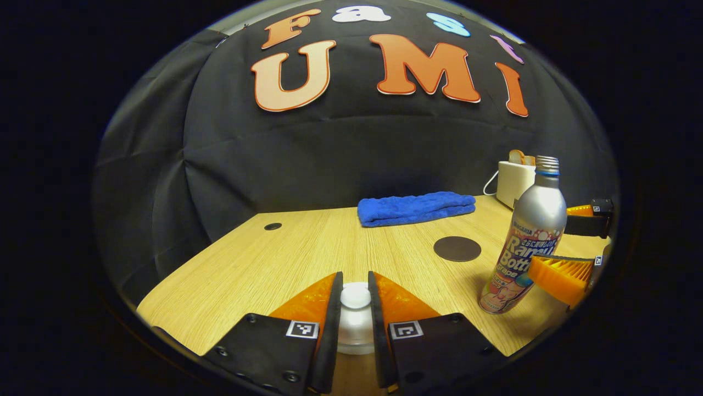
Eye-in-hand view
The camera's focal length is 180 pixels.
Estimate how far the spot at [395, 157] lies from the spot at [409, 80] in the physical scene. Measure in metres. A rough figure will do. Answer: Around 0.30 meters
What's the depth to the spot at [372, 296] (metres)? A rough figure will do. Answer: Around 0.10 meters
Quick one: depth of the spot at [395, 157] (metres)? A rough figure will do. Answer: Around 0.52 meters
